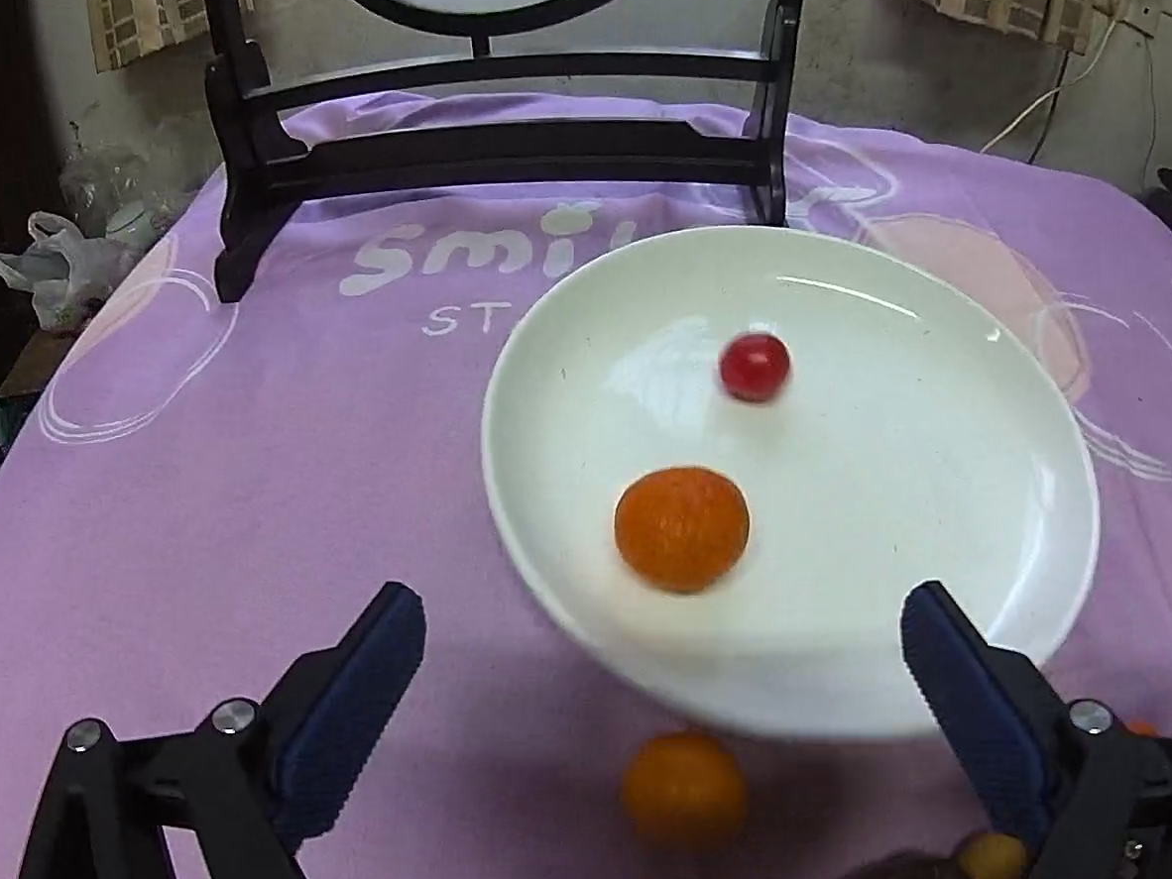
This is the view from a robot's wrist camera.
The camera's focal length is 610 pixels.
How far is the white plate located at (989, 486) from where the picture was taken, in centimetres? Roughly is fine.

24 centimetres

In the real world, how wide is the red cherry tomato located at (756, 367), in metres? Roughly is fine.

0.03 metres

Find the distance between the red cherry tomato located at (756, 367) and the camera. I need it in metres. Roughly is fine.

0.26 metres

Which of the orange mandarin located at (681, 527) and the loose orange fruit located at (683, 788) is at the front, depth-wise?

the loose orange fruit

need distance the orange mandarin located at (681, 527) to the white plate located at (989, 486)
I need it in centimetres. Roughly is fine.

15 centimetres

